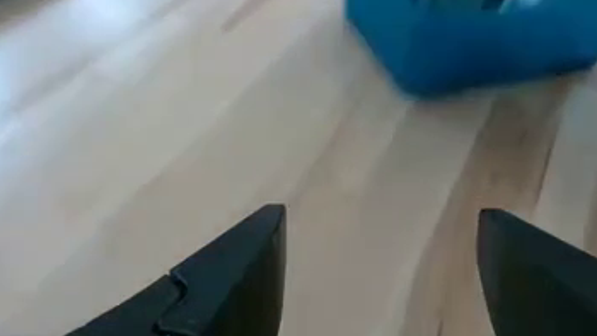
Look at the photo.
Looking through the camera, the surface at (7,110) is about 12.0 inches away.
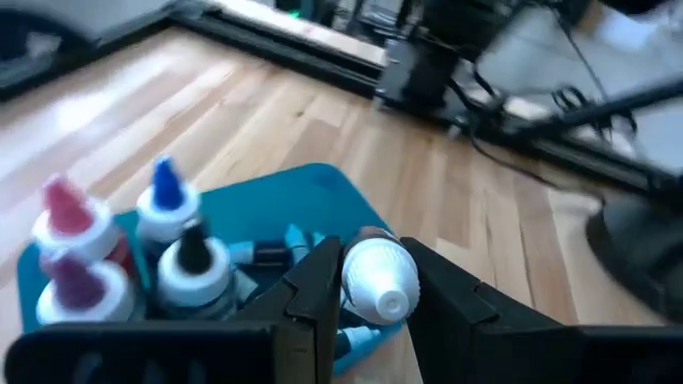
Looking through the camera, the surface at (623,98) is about 15.5 inches away.
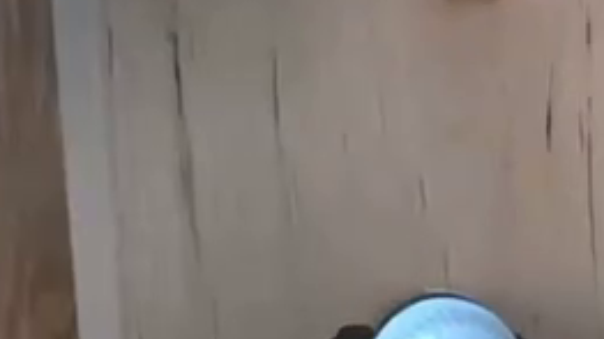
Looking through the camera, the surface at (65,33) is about 4.5 inches away.
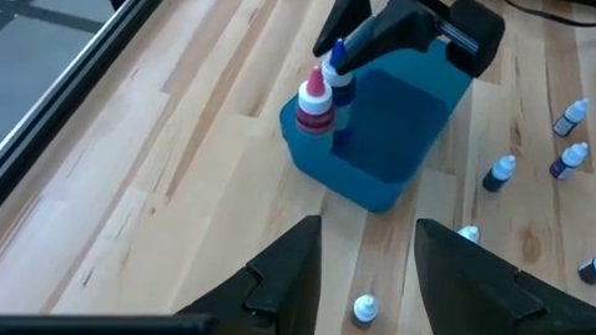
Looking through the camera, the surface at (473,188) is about 15.0 inches away.
